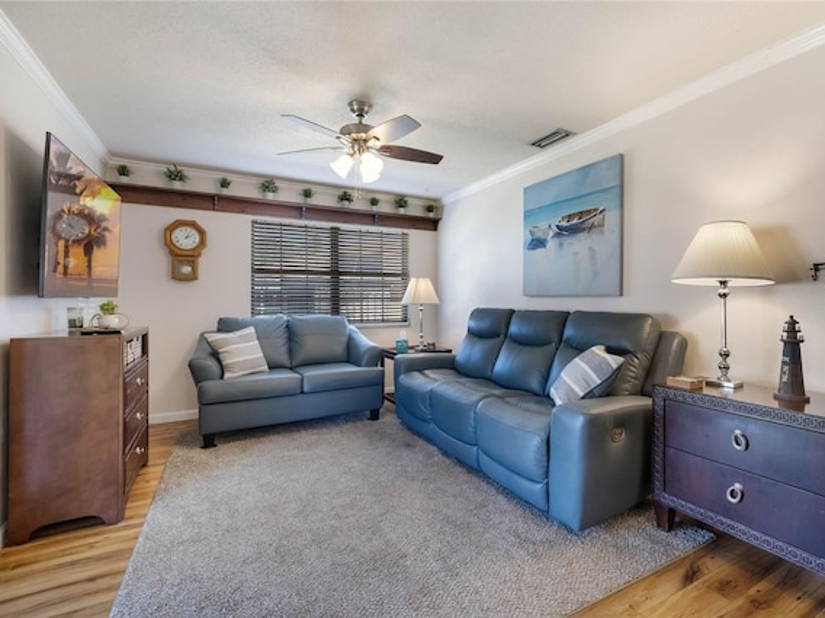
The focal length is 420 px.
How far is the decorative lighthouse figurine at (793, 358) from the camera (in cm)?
182.2
